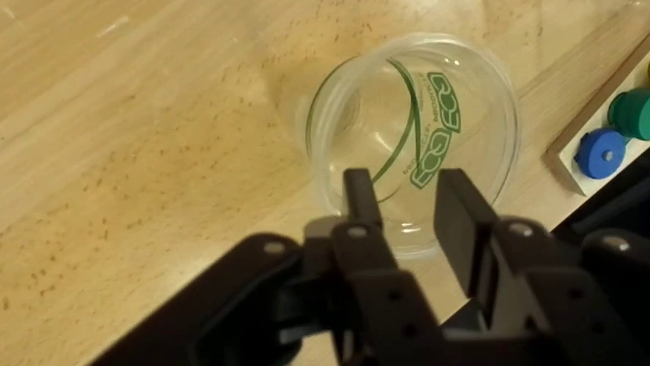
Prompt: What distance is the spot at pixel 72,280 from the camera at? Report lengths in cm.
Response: The distance between the lens and the spot at pixel 72,280 is 29.4 cm.

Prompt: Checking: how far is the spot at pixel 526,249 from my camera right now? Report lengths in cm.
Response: The z-distance from the camera to the spot at pixel 526,249 is 12.2 cm.

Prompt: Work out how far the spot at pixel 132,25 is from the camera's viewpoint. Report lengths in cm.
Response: The camera sees the spot at pixel 132,25 at a depth of 26.7 cm.

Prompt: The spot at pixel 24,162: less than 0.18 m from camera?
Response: no

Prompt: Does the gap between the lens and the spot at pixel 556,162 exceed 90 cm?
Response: no

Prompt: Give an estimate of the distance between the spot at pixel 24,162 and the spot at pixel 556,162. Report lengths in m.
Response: Taking depth into account, the spot at pixel 24,162 and the spot at pixel 556,162 are 0.349 m apart.

